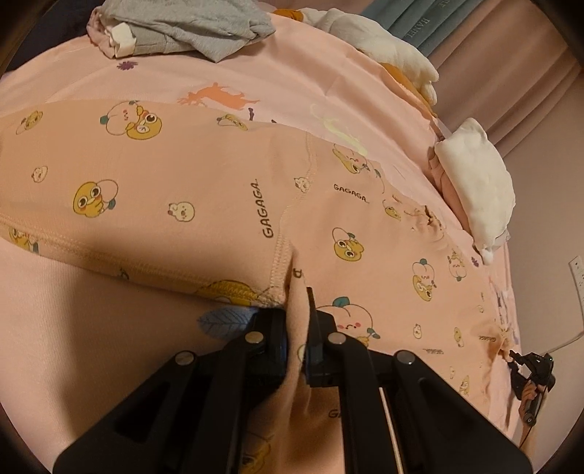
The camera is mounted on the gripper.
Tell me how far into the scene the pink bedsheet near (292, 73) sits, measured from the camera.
28.4 cm.
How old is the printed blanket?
Can't tell from the photo
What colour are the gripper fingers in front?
Black
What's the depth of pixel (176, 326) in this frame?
7.1 cm.
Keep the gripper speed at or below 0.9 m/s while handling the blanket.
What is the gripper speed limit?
0.9 m/s
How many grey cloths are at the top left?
One
